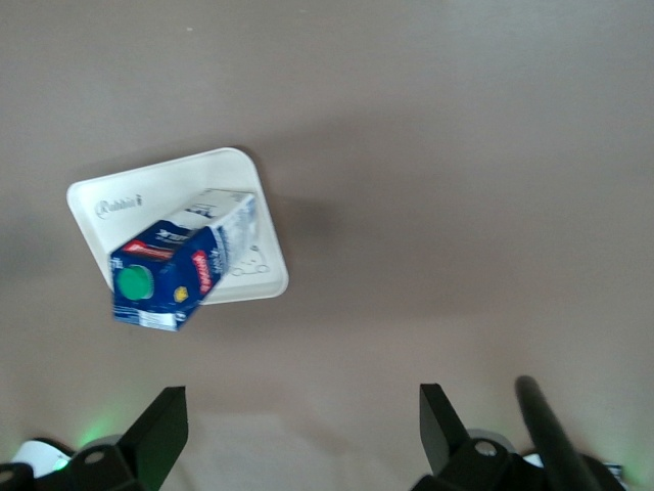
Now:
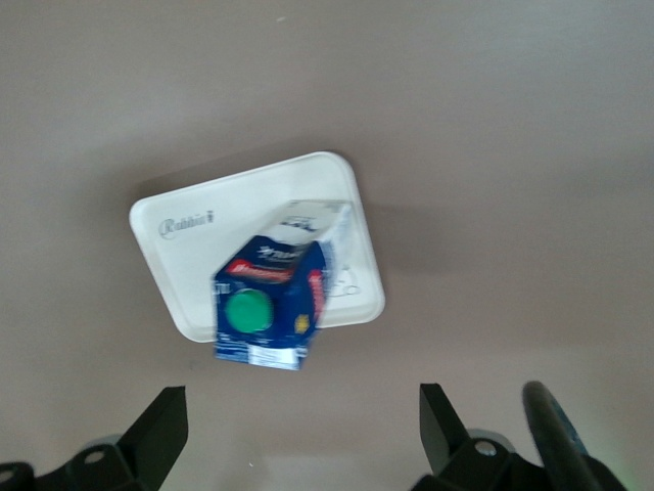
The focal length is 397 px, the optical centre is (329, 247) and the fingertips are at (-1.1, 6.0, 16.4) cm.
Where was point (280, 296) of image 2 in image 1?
[158, 271]
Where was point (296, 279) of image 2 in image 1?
[175, 258]
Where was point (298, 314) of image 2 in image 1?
[178, 286]
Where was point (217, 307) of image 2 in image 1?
[113, 278]
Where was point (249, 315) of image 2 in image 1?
[135, 286]
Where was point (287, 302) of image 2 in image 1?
[165, 276]
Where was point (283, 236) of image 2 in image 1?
[183, 221]
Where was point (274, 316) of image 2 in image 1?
[154, 287]
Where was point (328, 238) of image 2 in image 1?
[220, 224]
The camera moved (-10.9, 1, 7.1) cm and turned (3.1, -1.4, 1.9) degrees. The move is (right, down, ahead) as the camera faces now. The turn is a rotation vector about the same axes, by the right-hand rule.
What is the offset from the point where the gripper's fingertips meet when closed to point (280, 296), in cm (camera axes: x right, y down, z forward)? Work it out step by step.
In image 1: (158, 271)
Lens distortion: small
With the camera's turn undone = (158, 271) rotated by (-3.1, 1.4, -1.9) degrees = (170, 298)
Shift in x = 170 - 280 = -110 px
Pixels from centre = 170 - 329 = -159 px
Depth = (focal length × move right - pixels from centre × move ahead) / shift = (397 × (-10.9) - (-159) × 7.1) / (-110) = (-4327.3 - (-1128.9)) / (-110) = -3198.4 / (-110) = 29.1 cm
Right of the camera = (x - centre x) × depth / focal length = (280 - 329) × 29.1 / 397 = -3.6 cm
Down from the camera = (y - centre y) × depth / focal length = (296 - 247) × 29.1 / 397 = 3.6 cm
From the fingertips = (right, down, depth) - fingertips = (-3.6, 3.6, 29.1) - (-1.1, 6.0, 16.4) = (-2.5, -2.4, 12.7) cm
If I closed now, would that point be between the fingertips? no
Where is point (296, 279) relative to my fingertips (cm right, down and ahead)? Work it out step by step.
In image 1: (175, 258)
Lens distortion: small
With the camera's turn undone = (175, 258) rotated by (-3.1, 1.4, -1.9) degrees = (186, 284)
Shift in x = 186 - 296 = -110 px
Pixels from centre = 186 - 329 = -143 px
Depth = (focal length × move right - pixels from centre × move ahead) / shift = (397 × (-10.9) - (-143) × 7.1) / (-110) = (-4327.3 - (-1015.3)) / (-110) = -3312 / (-110) = 30.1 cm
Right of the camera = (x - centre x) × depth / focal length = (296 - 329) × 30.1 / 397 = -2.5 cm
Down from the camera = (y - centre y) × depth / focal length = (279 - 247) × 30.1 / 397 = 2.4 cm
From the fingertips = (right, down, depth) - fingertips = (-2.5, 2.4, 30.1) - (-1.1, 6.0, 16.4) = (-1.4, -3.6, 13.7) cm
If I closed now, would that point be between the fingertips? no
